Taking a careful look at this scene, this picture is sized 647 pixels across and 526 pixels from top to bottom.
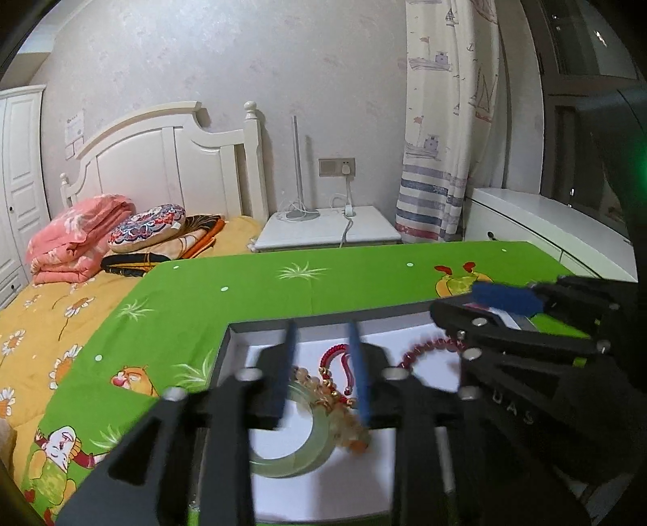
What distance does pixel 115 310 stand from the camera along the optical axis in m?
0.272

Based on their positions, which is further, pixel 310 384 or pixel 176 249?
pixel 176 249

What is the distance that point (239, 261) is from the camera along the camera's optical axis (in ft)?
1.302

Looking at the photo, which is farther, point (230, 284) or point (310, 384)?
point (230, 284)

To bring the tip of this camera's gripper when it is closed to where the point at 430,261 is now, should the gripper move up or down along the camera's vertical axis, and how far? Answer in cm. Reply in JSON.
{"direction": "up", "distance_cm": 4.2}

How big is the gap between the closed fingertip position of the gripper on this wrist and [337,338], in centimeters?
10.3

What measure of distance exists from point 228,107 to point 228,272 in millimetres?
991

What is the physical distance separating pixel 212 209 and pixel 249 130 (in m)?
0.428

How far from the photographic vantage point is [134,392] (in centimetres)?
16.3

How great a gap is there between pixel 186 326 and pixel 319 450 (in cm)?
20.7

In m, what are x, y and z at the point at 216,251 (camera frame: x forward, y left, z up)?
(0.858, 0.390, 0.054)

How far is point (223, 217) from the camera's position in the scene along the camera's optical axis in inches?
43.00

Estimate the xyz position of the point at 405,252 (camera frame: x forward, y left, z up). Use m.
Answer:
(0.393, -0.135, 0.023)

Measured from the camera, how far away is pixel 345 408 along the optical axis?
0.152m

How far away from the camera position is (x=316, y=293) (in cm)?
30.8

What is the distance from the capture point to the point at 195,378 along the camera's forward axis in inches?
7.46

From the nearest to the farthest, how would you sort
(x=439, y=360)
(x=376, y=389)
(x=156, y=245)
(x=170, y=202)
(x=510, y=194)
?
1. (x=376, y=389)
2. (x=439, y=360)
3. (x=510, y=194)
4. (x=156, y=245)
5. (x=170, y=202)

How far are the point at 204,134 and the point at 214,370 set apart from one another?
1.153 meters

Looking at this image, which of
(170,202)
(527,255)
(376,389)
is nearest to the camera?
(376,389)

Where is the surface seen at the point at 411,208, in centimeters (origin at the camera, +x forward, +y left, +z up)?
(88.5, -33.4, 21.7)

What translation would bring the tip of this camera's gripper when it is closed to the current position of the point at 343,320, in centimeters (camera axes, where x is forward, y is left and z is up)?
(9.4, -1.9, -1.5)

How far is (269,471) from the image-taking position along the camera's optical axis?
0.110 metres

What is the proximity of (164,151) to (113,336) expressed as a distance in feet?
3.698

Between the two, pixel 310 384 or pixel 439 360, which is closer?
pixel 310 384

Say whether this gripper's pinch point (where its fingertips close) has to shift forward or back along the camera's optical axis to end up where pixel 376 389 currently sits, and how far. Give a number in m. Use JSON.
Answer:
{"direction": "back", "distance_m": 0.056}

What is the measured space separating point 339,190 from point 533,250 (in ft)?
3.016

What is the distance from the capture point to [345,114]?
987 millimetres
